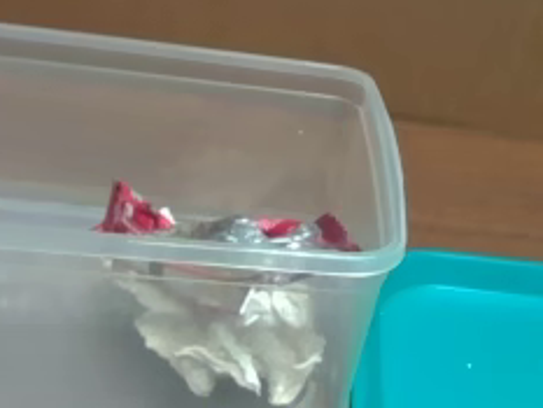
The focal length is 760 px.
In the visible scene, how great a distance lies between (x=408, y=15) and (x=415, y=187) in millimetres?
147

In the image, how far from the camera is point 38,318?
282 millimetres

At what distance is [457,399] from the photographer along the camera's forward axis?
13.38 inches

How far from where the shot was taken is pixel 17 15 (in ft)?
2.027

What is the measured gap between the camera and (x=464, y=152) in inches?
22.62

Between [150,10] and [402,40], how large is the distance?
0.195m

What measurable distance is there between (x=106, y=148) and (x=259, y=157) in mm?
83

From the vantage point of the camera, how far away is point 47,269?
253mm

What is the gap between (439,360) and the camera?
36.2 cm

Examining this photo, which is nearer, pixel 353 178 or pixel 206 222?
pixel 353 178

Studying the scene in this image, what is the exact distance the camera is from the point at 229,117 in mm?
413

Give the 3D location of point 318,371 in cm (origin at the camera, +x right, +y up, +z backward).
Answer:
(1.8, -6.2, -28.1)

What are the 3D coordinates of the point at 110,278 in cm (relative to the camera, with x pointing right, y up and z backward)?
(-5.1, -2.4, -25.5)

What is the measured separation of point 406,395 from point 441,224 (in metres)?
0.165

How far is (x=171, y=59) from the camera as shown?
400 mm

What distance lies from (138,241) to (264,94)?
174 mm

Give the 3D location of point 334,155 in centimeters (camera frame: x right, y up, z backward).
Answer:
(3.5, 2.6, -41.0)

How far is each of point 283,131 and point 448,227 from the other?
136 millimetres

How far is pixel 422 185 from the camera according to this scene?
20.56 inches
